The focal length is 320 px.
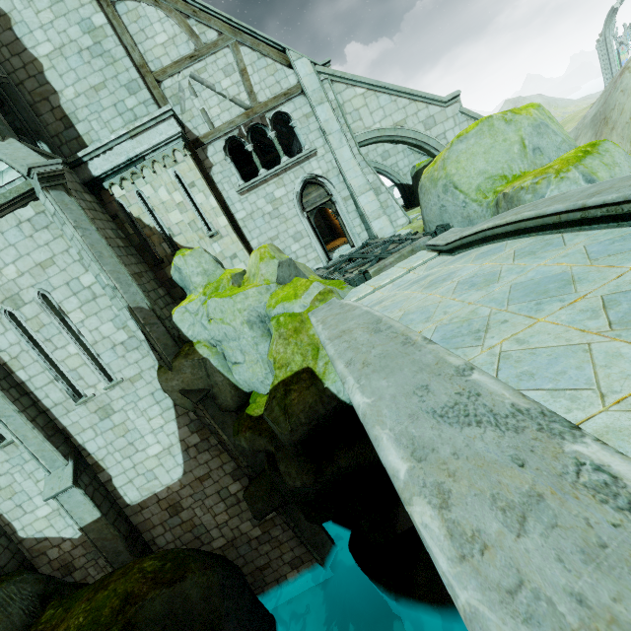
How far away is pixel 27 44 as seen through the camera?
9.76 metres

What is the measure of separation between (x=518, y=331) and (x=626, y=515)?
1759 millimetres

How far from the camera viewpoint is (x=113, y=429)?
9.16 metres

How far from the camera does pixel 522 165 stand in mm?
6914

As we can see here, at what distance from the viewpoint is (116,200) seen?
10.7 m

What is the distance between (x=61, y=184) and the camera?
7.59m

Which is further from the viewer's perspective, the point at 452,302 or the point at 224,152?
the point at 224,152

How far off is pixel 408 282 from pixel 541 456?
207 inches

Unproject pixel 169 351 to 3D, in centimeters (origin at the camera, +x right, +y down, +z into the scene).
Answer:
(-403, 99, 868)

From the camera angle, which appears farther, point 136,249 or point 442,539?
point 136,249

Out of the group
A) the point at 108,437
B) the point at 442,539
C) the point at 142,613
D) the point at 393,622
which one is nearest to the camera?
the point at 442,539

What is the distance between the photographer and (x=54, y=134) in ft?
34.0

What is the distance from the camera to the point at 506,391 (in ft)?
4.93

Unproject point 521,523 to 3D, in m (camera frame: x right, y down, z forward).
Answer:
(0.65, 0.66, 1.00)

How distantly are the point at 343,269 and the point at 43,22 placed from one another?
470 inches

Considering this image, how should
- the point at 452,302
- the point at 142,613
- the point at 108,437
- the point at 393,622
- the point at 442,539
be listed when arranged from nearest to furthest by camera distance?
1. the point at 442,539
2. the point at 452,302
3. the point at 142,613
4. the point at 108,437
5. the point at 393,622

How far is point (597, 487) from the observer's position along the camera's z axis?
988 millimetres

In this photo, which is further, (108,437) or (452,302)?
(108,437)

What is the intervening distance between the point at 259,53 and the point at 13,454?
1493 centimetres

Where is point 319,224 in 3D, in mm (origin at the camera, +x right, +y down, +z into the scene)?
(362, -7443, 25750)

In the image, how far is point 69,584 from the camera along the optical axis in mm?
8953

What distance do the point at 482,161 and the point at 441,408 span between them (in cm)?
771

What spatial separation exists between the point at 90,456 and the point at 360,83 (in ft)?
50.5
